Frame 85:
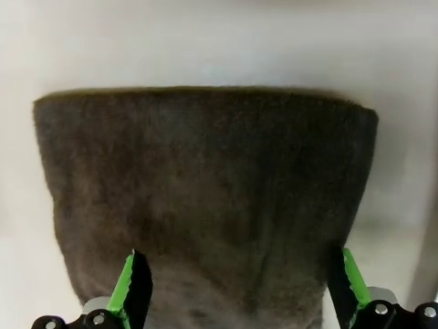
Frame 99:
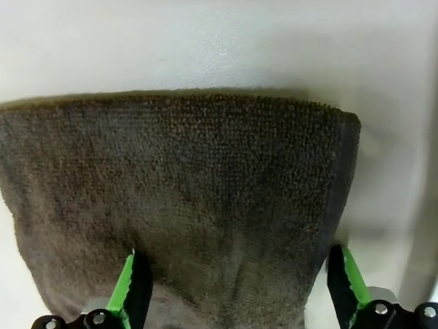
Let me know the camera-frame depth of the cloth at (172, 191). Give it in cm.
12.7 cm
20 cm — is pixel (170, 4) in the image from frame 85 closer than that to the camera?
yes
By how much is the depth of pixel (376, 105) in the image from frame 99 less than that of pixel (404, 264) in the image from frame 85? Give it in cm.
4.1 cm
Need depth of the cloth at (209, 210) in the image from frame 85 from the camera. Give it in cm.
15.0 cm
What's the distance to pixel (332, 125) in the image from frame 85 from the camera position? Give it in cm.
12.4 cm
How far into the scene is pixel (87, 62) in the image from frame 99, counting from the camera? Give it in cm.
11.8 cm
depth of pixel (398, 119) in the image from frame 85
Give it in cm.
12.7 cm
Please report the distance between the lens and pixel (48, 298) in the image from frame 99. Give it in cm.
17.4 cm
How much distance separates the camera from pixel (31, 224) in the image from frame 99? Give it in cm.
14.8 cm
